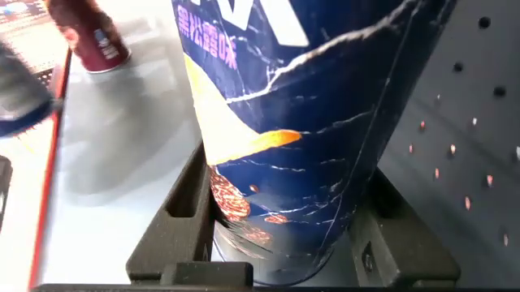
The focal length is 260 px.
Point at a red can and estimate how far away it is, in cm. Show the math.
Pixel: (94, 41)
Edge pixels: (68, 41), (107, 16)
Apparent span = sqrt((107 - 68)**2 + (41 - 16)**2) = 46 px
True span ~ 5.7 cm
Distance = focal length * true span / apparent span = 260 * 5.7 / 46 = 32.2 cm
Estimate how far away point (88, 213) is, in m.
0.22
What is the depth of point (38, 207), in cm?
23.0
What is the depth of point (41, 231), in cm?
21.3
